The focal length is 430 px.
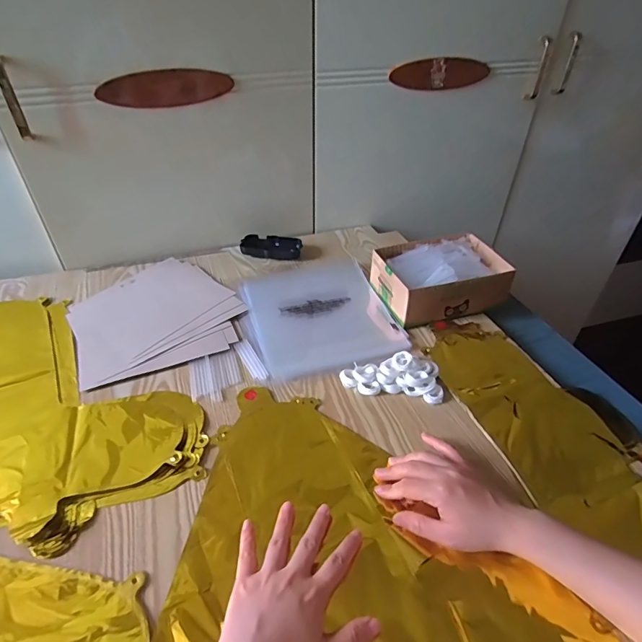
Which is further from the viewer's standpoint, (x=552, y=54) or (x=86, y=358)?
(x=552, y=54)

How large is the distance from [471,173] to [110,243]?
82.6 centimetres

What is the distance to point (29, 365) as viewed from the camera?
0.572 m

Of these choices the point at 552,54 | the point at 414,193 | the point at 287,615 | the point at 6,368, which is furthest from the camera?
the point at 414,193

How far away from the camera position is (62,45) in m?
0.574

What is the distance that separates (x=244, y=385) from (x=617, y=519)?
1.433 feet

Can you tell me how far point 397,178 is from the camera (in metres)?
1.113

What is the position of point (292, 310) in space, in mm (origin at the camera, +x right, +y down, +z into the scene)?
(-45, -17, 674)

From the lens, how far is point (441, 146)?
39.68 inches

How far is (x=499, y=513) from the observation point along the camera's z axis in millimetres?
389

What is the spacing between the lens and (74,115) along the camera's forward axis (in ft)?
2.043

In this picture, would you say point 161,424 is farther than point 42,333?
No

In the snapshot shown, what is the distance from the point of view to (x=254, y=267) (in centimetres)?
77.6

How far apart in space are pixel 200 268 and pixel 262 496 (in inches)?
17.61

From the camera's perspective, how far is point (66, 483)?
443mm

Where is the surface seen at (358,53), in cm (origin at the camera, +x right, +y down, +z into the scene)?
(9.8, -69.2, 110.4)

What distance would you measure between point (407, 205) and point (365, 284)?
1.741 feet

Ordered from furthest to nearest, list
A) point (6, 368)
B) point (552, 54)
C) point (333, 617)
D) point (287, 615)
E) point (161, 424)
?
point (552, 54)
point (6, 368)
point (161, 424)
point (333, 617)
point (287, 615)

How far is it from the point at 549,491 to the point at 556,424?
87 millimetres

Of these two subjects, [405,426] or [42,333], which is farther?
[42,333]

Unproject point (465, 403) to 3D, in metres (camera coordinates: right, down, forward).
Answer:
(0.182, 0.104, 0.537)

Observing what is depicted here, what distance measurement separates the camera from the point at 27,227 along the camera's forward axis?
905 mm

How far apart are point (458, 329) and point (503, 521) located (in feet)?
1.000
